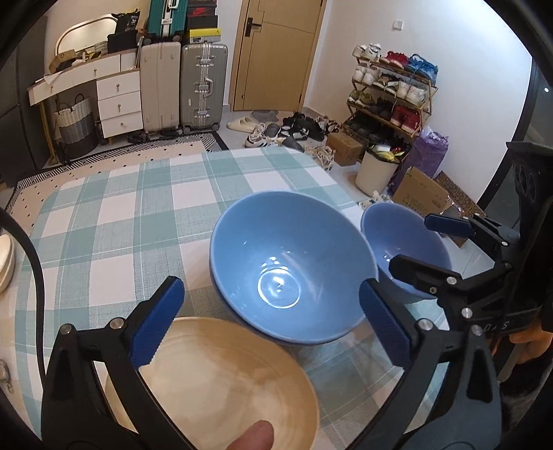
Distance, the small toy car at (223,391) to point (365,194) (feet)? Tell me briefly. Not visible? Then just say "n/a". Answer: n/a
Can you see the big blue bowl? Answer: yes
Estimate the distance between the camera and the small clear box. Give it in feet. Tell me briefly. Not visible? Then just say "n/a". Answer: n/a
